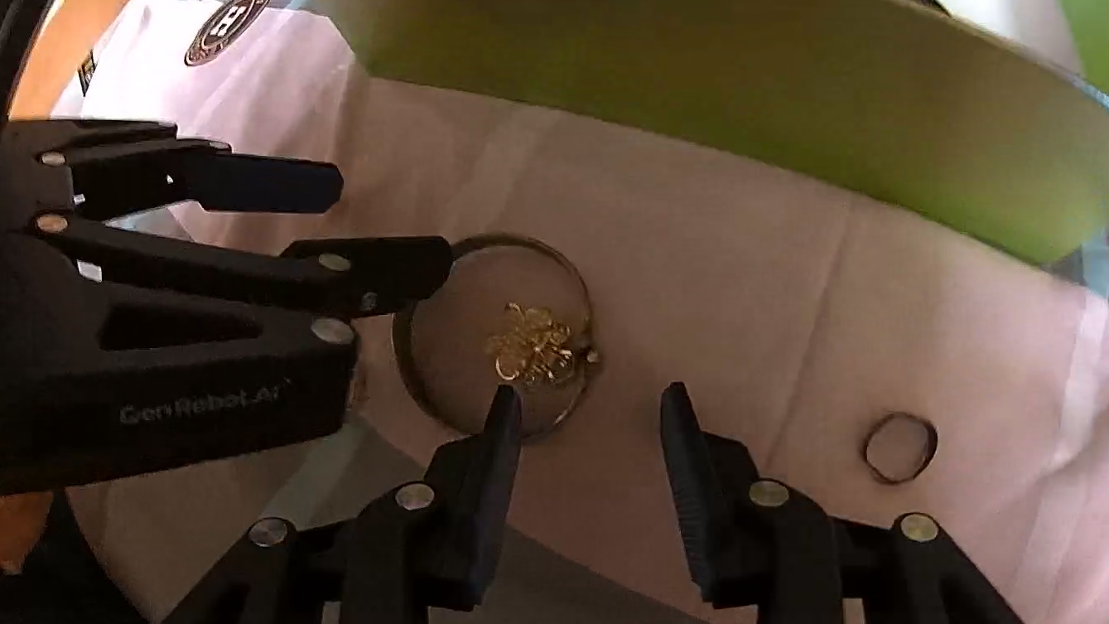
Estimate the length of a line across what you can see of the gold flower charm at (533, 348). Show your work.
Actual size ~ 2.4 cm
Edges: (498, 334), (578, 366)
Size in the image = sqrt((578 - 498)**2 + (366 - 334)**2) = 86 px
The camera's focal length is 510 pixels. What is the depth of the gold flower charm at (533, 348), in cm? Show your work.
Distance = focal length * actual size / size in the image = 510 * 2.4 / 86 = 14.2 cm
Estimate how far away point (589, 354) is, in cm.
13.4
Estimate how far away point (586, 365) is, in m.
0.133
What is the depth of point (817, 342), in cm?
12.6
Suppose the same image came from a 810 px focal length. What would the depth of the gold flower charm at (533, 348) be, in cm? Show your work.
Distance = focal length * actual size / size in the image = 810 * 2.4 / 86 = 22.6 cm
